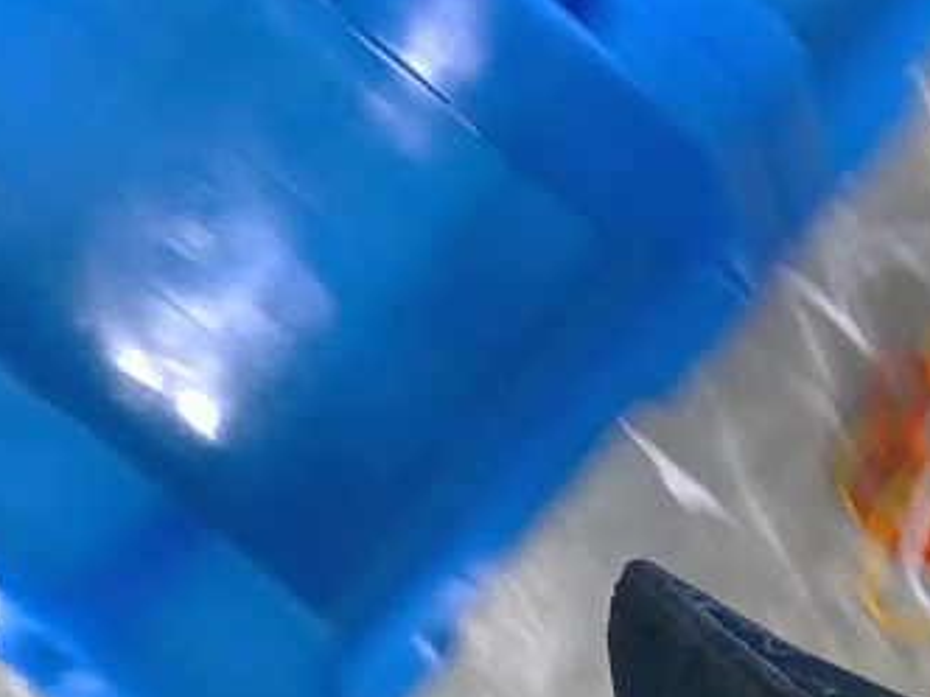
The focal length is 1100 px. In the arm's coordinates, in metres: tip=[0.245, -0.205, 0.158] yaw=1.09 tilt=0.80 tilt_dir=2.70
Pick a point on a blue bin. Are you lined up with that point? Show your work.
Blue bin: at (177, 186)
Spot straight below the gripper: (346, 471)
Offset right in the image ≈ -0.044 m
Offset up in the image ≈ 0.074 m
Image right, in the arm's axes = (cos(yaw), sin(yaw)) = (cos(1.09), sin(1.09)) = (0.462, 0.887)
Image up, in the arm's axes = (-sin(yaw), cos(yaw)) = (-0.887, 0.462)
Move = offset right × image right + offset up × image up = -0.044 × (0.462, 0.887) + 0.074 × (-0.887, 0.462) = (-0.086, -0.005) m
Target = tip + move = (0.245, -0.205) + (-0.086, -0.005) = (0.159, -0.210) m
Length of the move = √((-0.086)² + (-0.005)²) = 0.086 m
Lined up (within 0.02 m)? 0.086 ≥ 0.02, so no
